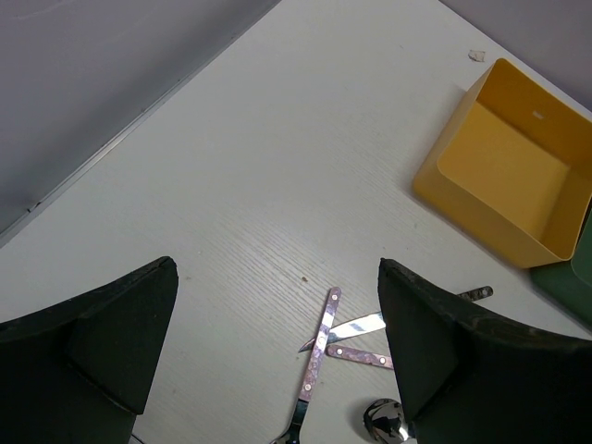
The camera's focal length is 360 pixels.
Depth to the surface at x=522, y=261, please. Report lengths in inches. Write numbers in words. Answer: seventeen inches
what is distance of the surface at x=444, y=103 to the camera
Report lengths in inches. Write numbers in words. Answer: twenty inches
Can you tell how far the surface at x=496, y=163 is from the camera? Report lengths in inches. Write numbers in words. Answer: nineteen inches
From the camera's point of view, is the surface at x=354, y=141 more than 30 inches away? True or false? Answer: false
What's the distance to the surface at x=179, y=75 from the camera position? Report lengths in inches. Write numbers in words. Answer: eighteen inches
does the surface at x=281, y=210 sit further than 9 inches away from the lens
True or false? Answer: true
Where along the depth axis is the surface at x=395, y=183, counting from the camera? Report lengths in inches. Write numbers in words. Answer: eighteen inches
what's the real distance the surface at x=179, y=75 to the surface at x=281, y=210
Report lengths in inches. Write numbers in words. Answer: eight inches
